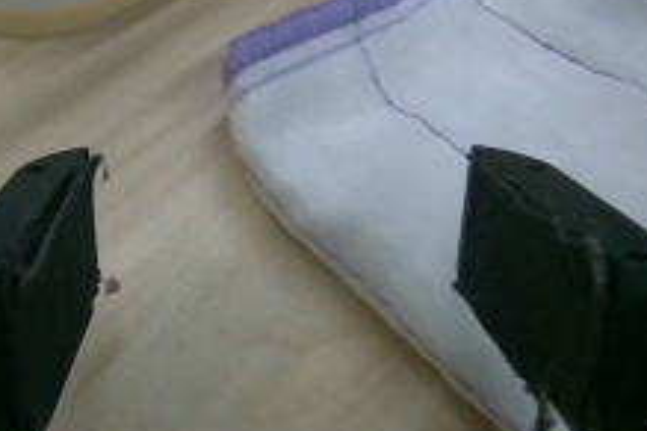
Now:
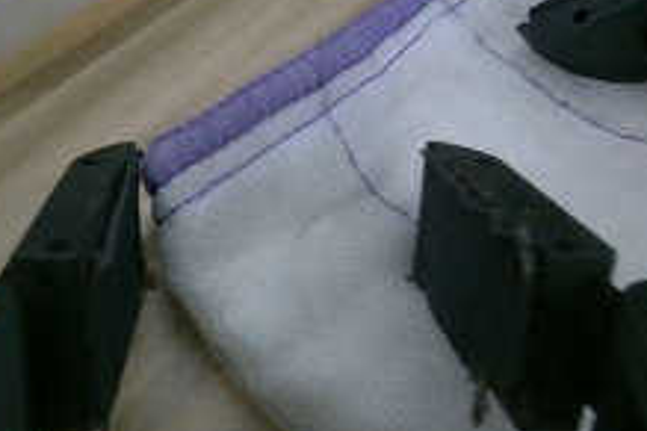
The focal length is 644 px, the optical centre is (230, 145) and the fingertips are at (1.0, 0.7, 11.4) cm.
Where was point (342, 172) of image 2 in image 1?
[367, 84]
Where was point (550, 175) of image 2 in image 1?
[532, 100]
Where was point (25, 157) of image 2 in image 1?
[117, 71]
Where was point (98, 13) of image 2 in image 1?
out of view
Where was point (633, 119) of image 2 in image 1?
[604, 57]
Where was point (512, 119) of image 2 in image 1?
[505, 59]
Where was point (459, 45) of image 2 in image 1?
[463, 5]
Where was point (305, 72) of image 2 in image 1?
[345, 7]
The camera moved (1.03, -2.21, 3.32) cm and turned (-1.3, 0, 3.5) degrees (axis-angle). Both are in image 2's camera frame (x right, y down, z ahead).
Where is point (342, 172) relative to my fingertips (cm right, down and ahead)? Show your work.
Same point in image 1: (367, 84)
Lens distortion: small
With the camera's turn undone = (367, 84) rotated by (1.3, 0, -3.5) degrees = (363, 61)
Shift in y = 61 − 172 = -111 px
Pixels from centre = 61 − 145 = -84 px
Depth = (focal length × move down − pixels from centre × move ahead) / shift = (644 × (-2.21) − (-84) × 3.32) / (-111) = (-1423.24 − (-278.88)) / (-111) = -1144.36 / (-111) = 10.3 cm
Right of the camera = (x − centre x) × depth / focal length = (342 − 230) × 10.3 / 644 = 1.8 cm
Down from the camera = (y − centre y) × depth / focal length = (172 − 145) × 10.3 / 644 = 0.4 cm
From the fingertips = (right, down, depth) − fingertips = (1.8, 0.4, 10.3) − (1.0, 0.7, 11.4) = (0.8, -0.3, -1.1) cm
Would closing now pinch that exact spot? yes
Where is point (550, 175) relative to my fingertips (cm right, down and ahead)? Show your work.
Same point in image 1: (532, 100)
Lens distortion: small
With the camera's turn undone = (532, 100) rotated by (1.3, 0, -3.5) degrees = (529, 67)
Shift in y = 67 − 175 = -108 px
Pixels from centre = 67 − 145 = -78 px
Depth = (focal length × move down − pixels from centre × move ahead) / shift = (644 × (-2.21) − (-78) × 3.32) / (-108) = (-1423.24 − (-258.96)) / (-108) = -1164.28 / (-108) = 10.8 cm
Right of the camera = (x − centre x) × depth / focal length = (550 − 230) × 10.8 / 644 = 5.4 cm
Down from the camera = (y − centre y) × depth / focal length = (175 − 145) × 10.8 / 644 = 0.5 cm
From the fingertips = (right, down, depth) − fingertips = (5.4, 0.5, 10.8) − (1.0, 0.7, 11.4) = (4.4, -0.2, -0.6) cm
Would closing now pinch that exact spot? maybe
